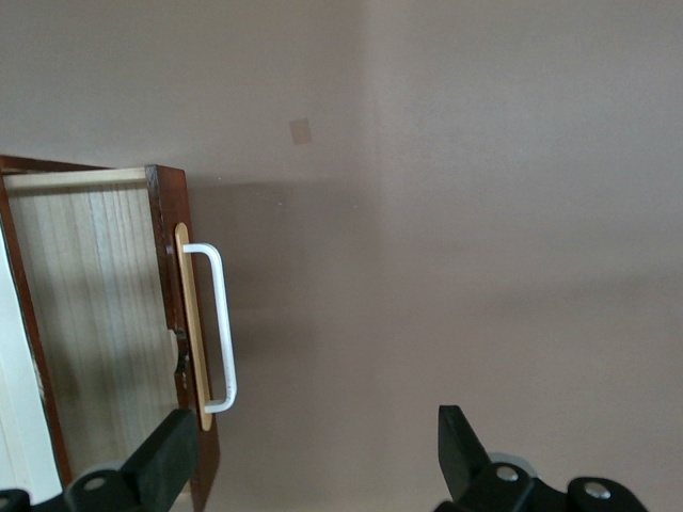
[INFO] point [156, 230] z distance from camera: 14 in
[INFO] farther from viewpoint the white handle @ [225, 333] vs point [359, 319]: Point [359, 319]
[INFO] closer one (point [283, 40], point [78, 236]): Point [78, 236]
[INFO] point [177, 48] depth: 20 in
[INFO] point [78, 236] to the white handle @ [225, 333] dist: 7 in
